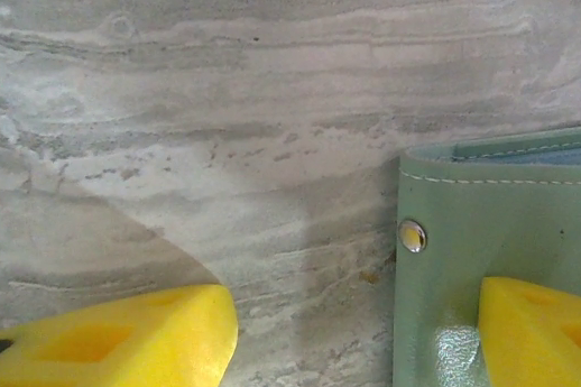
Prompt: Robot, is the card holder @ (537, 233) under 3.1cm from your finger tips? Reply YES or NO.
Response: NO

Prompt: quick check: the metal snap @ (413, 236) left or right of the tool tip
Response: right

